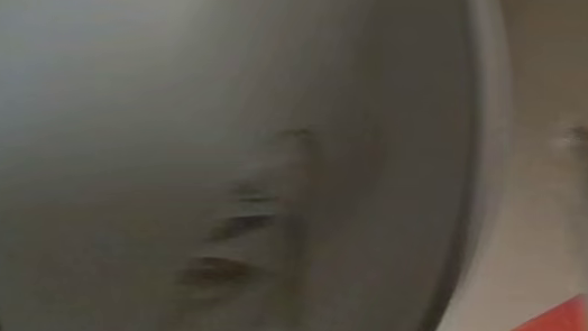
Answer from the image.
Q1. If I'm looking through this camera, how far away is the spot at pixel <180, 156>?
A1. 134 mm

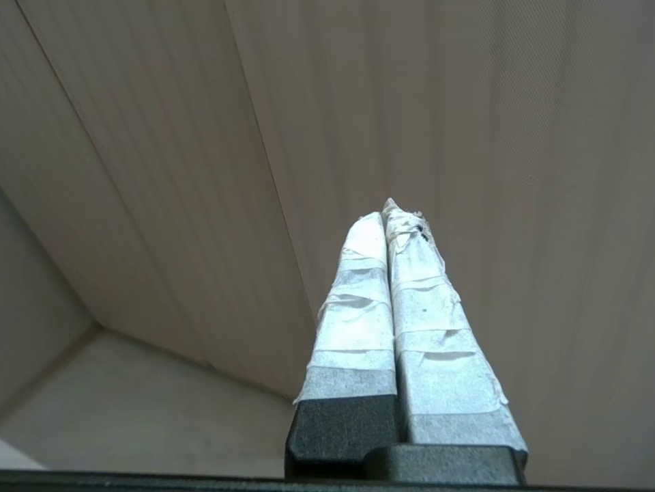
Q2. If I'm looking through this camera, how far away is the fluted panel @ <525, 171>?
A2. 404 mm

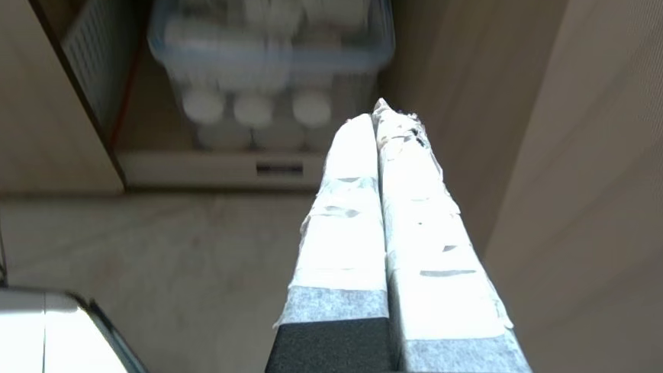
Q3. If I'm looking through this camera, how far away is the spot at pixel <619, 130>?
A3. 269 mm

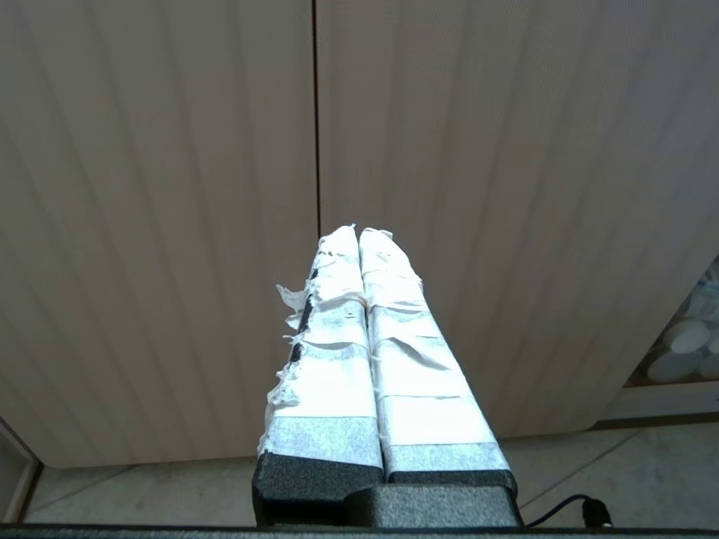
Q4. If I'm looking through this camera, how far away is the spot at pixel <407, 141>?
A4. 399 mm

